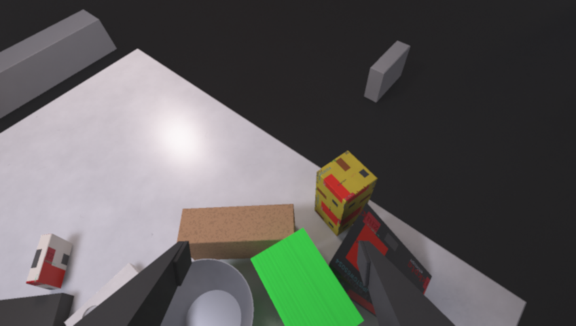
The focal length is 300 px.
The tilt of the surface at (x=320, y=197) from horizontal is 90°.
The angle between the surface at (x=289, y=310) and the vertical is 90°.
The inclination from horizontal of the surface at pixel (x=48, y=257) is 89°.
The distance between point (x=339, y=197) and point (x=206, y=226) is 7 in.
